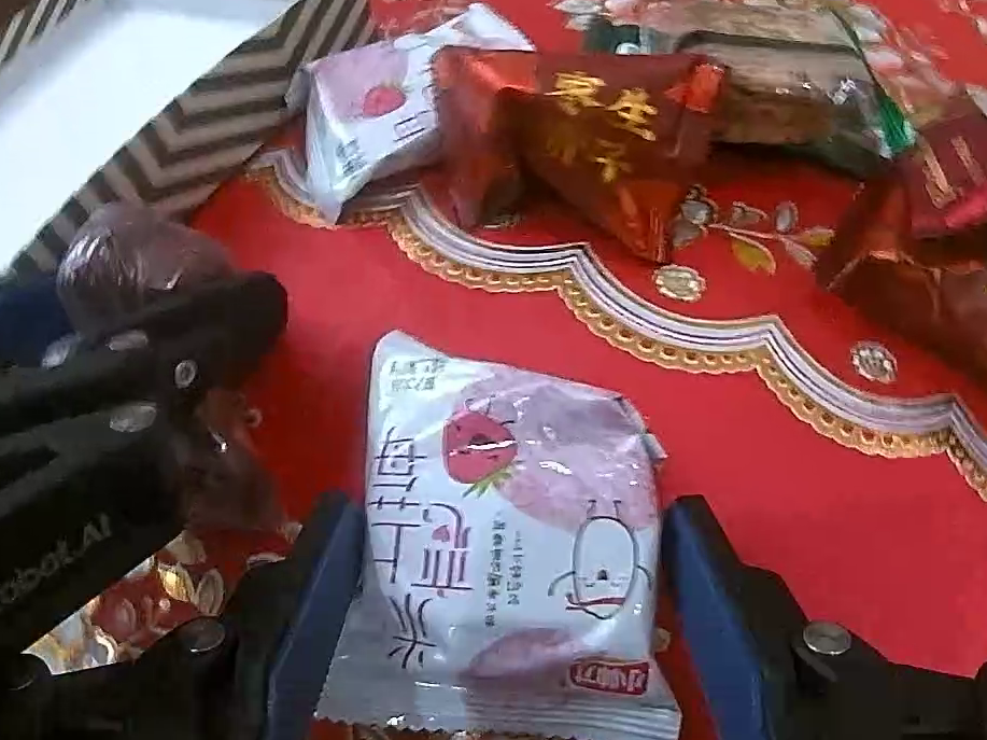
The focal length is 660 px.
Tell me the width of the pink-and-white snack packet at x=503, y=608 in the real world. A rough figure will do. Reply in plain English.
0.05 m
